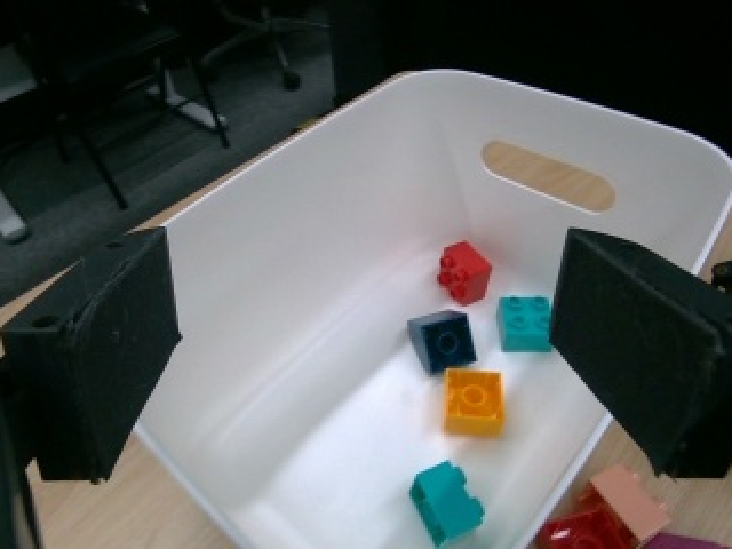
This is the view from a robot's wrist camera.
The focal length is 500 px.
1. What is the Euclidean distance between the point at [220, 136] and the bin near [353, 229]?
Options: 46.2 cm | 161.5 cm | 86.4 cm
161.5 cm
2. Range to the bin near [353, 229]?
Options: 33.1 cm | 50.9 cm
33.1 cm
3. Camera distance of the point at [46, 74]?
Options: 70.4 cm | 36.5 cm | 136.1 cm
136.1 cm
